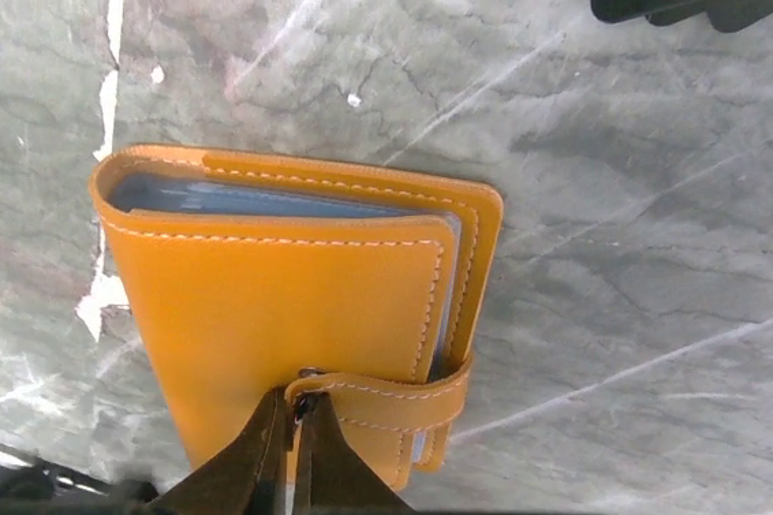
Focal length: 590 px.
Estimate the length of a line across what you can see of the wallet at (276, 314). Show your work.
Physical span: about 7.4 cm
Opposite edges: (129, 299), (471, 336)
Apparent span = sqrt((471 - 129)^2 + (336 - 299)^2) = 344 px
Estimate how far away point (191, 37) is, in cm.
9.6
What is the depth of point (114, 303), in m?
0.156
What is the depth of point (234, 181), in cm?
11.3
